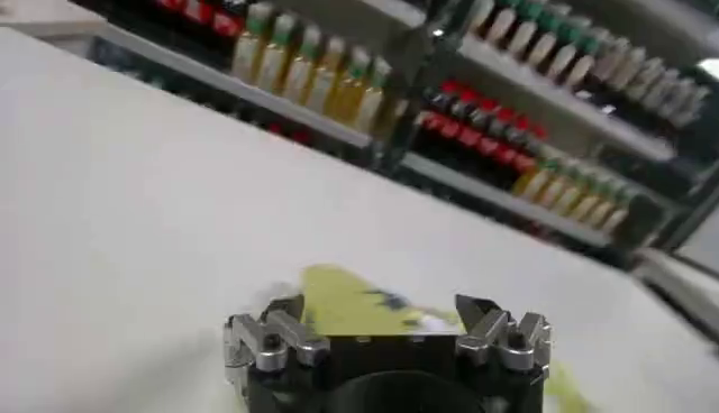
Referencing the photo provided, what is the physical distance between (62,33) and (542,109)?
1.492 metres

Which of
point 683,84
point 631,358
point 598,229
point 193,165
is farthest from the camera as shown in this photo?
point 598,229

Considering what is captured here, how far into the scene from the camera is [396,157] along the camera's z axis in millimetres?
1060

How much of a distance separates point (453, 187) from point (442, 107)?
37.7cm

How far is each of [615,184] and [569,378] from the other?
1.195m

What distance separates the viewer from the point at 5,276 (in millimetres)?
205

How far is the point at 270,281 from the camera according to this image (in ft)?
0.968

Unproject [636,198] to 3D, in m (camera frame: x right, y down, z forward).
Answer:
(1.000, -0.048, 1.334)

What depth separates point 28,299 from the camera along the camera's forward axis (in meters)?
0.200

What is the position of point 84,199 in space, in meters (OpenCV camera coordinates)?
(-0.211, -0.009, 0.281)

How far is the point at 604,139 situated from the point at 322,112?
1253 mm

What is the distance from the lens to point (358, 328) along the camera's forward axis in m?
0.295

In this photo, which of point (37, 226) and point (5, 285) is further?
point (37, 226)

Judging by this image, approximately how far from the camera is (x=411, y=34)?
3.595ft

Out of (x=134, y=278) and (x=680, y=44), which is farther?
(x=680, y=44)

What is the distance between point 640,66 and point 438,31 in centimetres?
71.7

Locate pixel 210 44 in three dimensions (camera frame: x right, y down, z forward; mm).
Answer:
(-402, -448, 988)

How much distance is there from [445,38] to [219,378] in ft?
3.062

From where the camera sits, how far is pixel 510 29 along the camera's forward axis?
1.079 metres

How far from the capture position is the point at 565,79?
45.18 inches

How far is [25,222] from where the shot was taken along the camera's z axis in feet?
0.789

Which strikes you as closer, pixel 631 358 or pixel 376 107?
pixel 631 358

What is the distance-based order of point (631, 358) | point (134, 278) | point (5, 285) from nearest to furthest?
point (5, 285), point (134, 278), point (631, 358)
